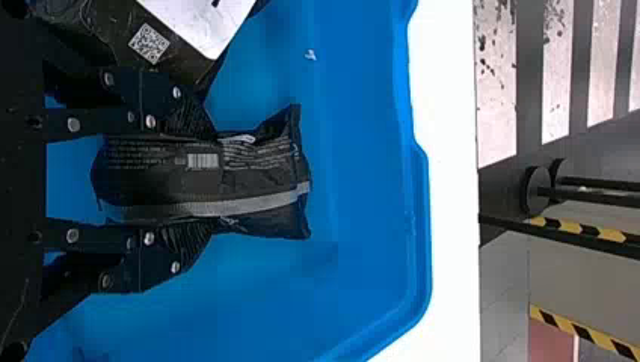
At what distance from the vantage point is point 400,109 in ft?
0.67

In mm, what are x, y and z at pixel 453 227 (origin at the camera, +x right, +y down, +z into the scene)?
(147, 52, 359)

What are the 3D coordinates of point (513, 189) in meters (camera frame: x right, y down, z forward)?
(1.185, 0.058, 1.988)

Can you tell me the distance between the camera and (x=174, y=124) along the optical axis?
15.1 cm

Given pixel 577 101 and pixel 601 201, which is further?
pixel 577 101

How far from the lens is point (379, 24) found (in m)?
0.20

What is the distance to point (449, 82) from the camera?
330 millimetres

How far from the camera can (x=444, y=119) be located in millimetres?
332

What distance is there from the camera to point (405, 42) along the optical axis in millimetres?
196

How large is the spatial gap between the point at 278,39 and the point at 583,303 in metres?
2.52

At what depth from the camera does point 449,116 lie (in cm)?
33.5

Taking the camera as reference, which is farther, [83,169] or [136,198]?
[83,169]

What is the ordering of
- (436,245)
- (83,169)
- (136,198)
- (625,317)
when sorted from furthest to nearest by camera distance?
(625,317)
(436,245)
(83,169)
(136,198)

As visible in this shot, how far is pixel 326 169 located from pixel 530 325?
8.992 ft

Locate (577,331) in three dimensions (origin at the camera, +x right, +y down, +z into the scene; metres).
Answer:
(1.600, 0.945, 2.015)

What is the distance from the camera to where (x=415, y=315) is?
0.728ft

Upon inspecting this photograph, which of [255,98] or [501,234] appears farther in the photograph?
[501,234]

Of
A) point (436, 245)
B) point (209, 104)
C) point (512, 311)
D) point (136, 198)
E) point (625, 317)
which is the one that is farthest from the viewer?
point (512, 311)

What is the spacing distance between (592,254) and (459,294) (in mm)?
2063

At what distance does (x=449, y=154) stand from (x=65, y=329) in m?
0.34

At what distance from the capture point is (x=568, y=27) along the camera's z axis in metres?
2.12

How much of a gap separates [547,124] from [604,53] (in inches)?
40.67

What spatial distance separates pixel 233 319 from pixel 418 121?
23.3 cm
